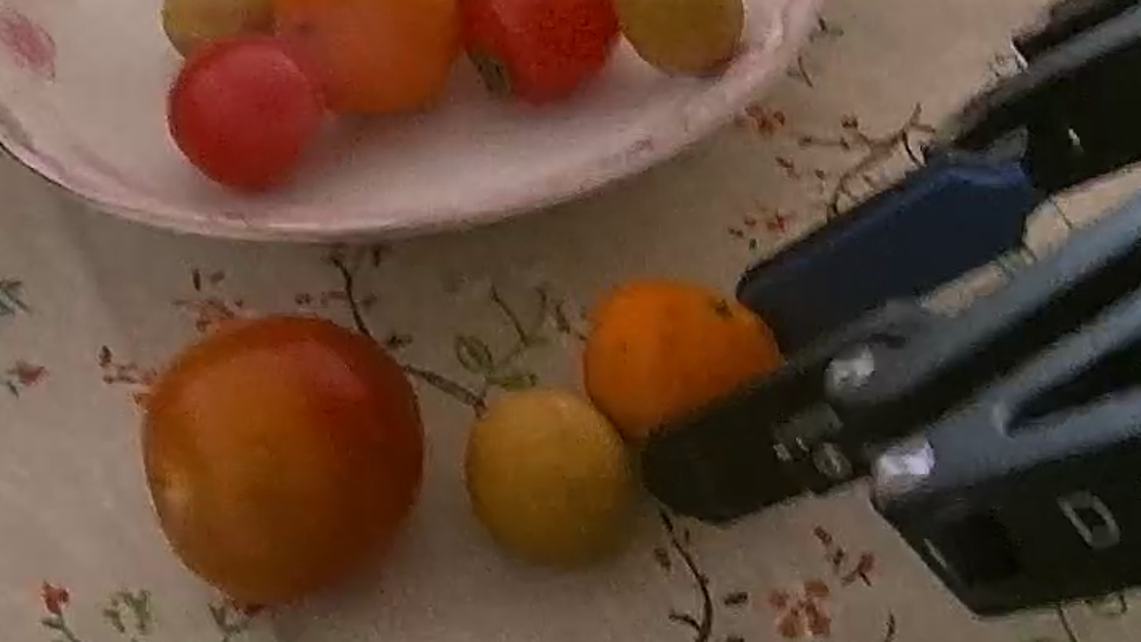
> Which side edge of the image, left or right, would the big red-orange tomato at (286, 455) reach first if pushed sideways along the shortest route out?
left
> Which direction, right or left, is a sideways-moving arm going if it passes over the small yellow-brown fruit at (548, 476) before the big red-orange tomato at (286, 455)?
left
